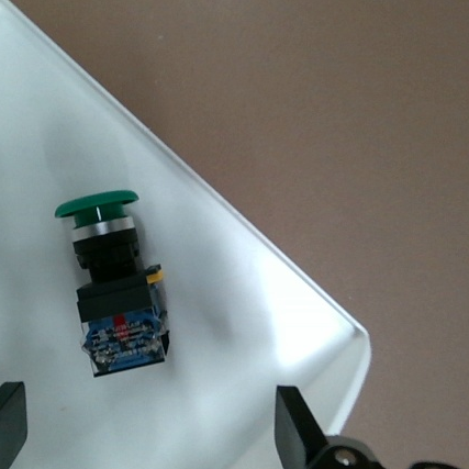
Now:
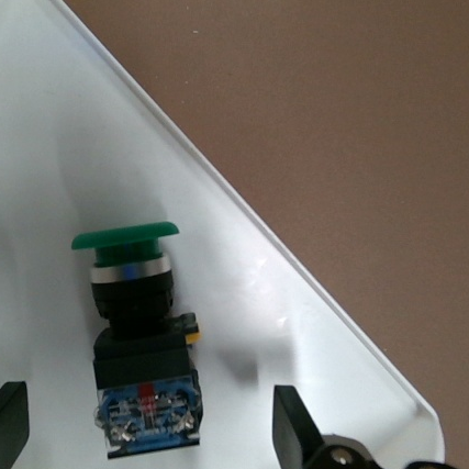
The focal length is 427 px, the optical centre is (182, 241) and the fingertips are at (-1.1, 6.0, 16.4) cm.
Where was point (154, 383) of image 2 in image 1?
[124, 314]
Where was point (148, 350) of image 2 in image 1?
[118, 289]
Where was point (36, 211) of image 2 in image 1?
[30, 194]
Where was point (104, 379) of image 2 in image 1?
[86, 314]
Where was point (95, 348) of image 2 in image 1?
[77, 291]
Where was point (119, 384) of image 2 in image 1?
[98, 318]
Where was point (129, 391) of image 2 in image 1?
[105, 322]
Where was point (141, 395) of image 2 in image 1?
[115, 325]
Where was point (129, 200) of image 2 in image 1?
[102, 178]
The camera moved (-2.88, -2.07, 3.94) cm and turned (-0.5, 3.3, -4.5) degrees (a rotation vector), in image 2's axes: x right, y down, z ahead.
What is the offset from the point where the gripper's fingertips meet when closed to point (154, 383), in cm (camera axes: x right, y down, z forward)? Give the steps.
Match in image 1: (124, 314)
Lens distortion: small
Without the rotation = (124, 314) rotated by (0.5, -3.3, 4.5) degrees = (93, 305)
Disparity in y = 305 - 383 = -78 px
Pixels from centre = 305 - 241 = 64 px
Depth = (focal length × move down - pixels from centre × move ahead) / disparity = (427 × (-2.07) - 64 × 3.94) / (-78) = (-883.89 - 252.16) / (-78) = -1136.05 / (-78) = 14.6 cm
Right of the camera = (x - centre x) × depth / focal length = (154 - 182) × 14.6 / 427 = -1.0 cm
Down from the camera = (y - centre y) × depth / focal length = (383 - 241) × 14.6 / 427 = 4.9 cm
From the fingertips = (right, down, depth) - fingertips = (-1.0, 4.9, 14.6) - (-1.1, 6.0, 16.4) = (0.1, -1.1, -1.8) cm
Between the fingers? maybe
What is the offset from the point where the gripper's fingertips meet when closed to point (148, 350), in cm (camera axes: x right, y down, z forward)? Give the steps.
Match in image 1: (118, 289)
Lens distortion: small
Without the rotation = (118, 289) rotated by (0.5, -3.3, 4.5) degrees = (89, 280)
Disparity in y = 280 - 350 = -70 px
Pixels from centre = 280 - 241 = 39 px
Depth = (focal length × move down - pixels from centre × move ahead) / disparity = (427 × (-2.07) - 39 × 3.94) / (-70) = (-883.89 - 153.66) / (-70) = -1037.55 / (-70) = 14.8 cm
Right of the camera = (x - centre x) × depth / focal length = (148 - 182) × 14.8 / 427 = -1.2 cm
Down from the camera = (y - centre y) × depth / focal length = (350 - 241) × 14.8 / 427 = 3.8 cm
From the fingertips = (right, down, depth) - fingertips = (-1.2, 3.8, 14.8) - (-1.1, 6.0, 16.4) = (-0.1, -2.2, -1.6) cm
Between the fingers? no
